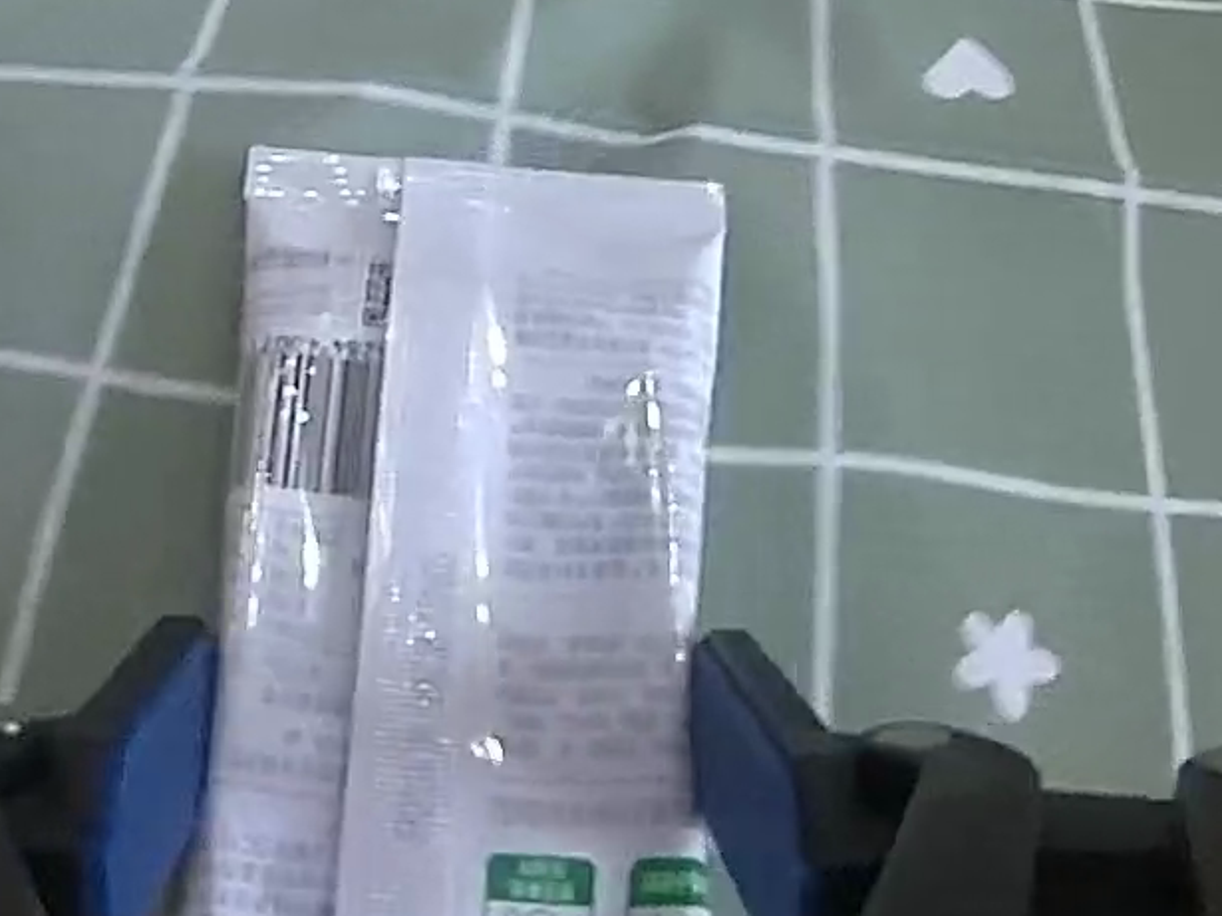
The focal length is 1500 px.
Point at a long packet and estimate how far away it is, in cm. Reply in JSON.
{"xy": [517, 855], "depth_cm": 13.4}
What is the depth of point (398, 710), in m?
0.14
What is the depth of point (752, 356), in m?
0.19
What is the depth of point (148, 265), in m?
0.20
